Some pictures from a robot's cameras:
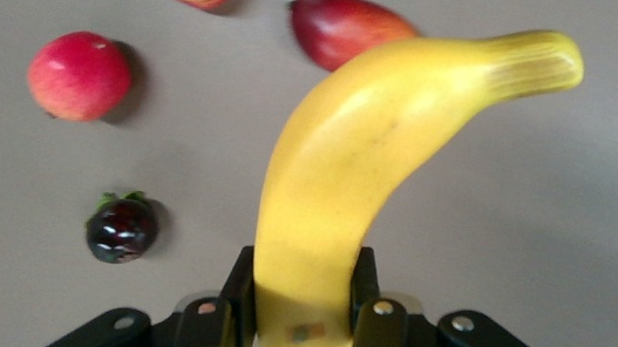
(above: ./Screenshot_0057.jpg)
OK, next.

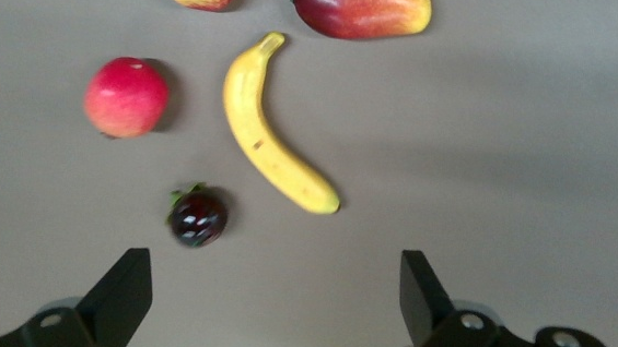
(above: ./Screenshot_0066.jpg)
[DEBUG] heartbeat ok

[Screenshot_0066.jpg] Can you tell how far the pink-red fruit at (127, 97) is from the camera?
15.7 inches
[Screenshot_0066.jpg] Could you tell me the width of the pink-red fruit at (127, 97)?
2.9 inches
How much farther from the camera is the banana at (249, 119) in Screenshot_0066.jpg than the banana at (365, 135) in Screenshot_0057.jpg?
11.5 inches
